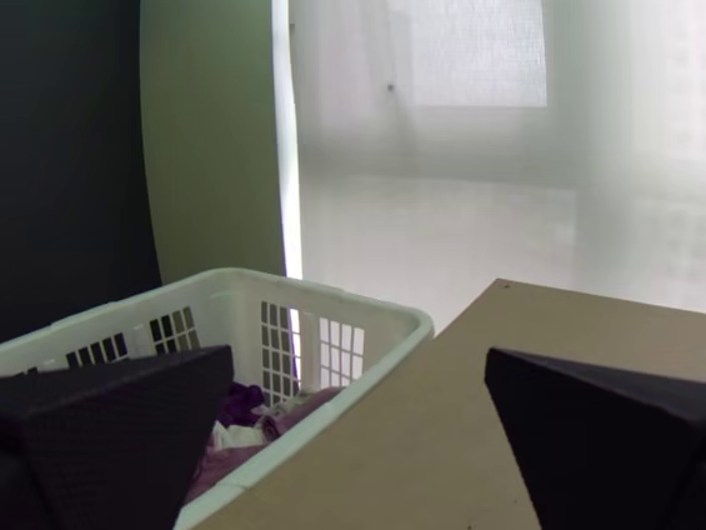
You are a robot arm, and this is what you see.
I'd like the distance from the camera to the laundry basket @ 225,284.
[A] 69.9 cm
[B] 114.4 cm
A

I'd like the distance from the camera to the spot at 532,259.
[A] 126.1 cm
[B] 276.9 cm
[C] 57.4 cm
C

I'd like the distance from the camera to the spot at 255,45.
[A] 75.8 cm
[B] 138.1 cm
A

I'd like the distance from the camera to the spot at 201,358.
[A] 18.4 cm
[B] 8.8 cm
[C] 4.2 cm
B

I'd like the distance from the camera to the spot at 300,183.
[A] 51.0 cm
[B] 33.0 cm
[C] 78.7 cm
C

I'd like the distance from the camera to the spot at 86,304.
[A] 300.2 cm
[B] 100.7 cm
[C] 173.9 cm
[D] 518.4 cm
B

